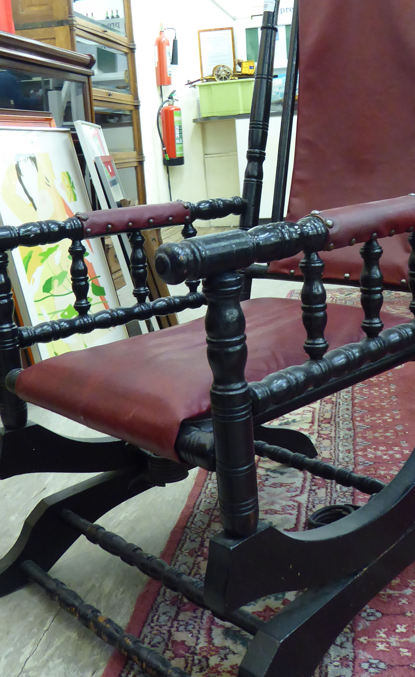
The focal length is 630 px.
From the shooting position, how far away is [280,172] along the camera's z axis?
1252 mm

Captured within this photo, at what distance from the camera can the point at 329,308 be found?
3.36ft

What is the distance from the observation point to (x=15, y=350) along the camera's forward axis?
3.12 ft

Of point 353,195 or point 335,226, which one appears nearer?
point 335,226

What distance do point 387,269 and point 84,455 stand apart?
584 mm

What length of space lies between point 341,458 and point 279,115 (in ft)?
13.0

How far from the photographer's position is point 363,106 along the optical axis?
109 centimetres

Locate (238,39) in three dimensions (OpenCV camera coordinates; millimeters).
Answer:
(386, -3776, 7726)

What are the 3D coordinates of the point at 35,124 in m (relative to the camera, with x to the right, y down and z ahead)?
(-0.58, -0.72, 2.11)

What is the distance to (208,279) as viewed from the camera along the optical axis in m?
0.58

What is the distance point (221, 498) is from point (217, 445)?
0.06 m

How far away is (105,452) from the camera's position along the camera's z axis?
3.63 feet

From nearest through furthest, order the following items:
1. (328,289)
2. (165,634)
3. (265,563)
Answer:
1. (265,563)
2. (165,634)
3. (328,289)

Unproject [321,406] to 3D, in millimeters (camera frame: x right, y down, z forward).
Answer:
(316, 187, 1762)

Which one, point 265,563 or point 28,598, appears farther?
point 28,598

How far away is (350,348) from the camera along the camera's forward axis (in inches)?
29.7

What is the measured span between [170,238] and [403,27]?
4141 millimetres

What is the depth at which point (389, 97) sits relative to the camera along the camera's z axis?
1.05 metres

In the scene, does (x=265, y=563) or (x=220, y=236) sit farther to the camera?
(x=265, y=563)

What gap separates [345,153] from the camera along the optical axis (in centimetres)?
113

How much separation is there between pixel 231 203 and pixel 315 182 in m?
0.17

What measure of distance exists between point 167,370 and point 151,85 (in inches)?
200

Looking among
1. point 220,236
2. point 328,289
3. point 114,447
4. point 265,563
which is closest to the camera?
point 220,236
